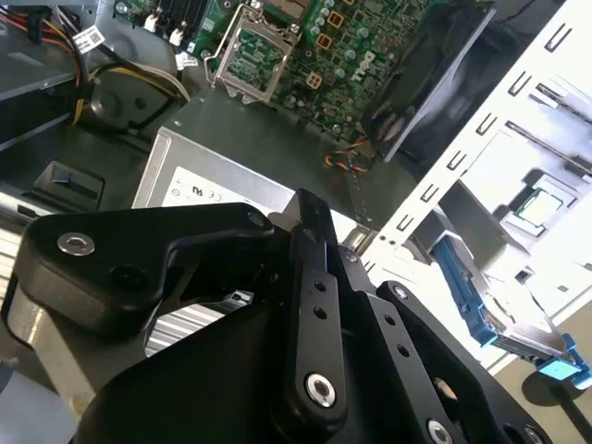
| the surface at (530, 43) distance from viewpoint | 16.4 centimetres. |
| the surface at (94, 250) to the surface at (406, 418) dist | 6.7 centimetres. |
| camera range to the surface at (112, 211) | 8.6 centimetres. |
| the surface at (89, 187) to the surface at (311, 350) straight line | 20.7 centimetres. |
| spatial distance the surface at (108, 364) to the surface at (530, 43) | 20.2 centimetres. |
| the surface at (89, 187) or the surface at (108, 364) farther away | The surface at (89, 187). |
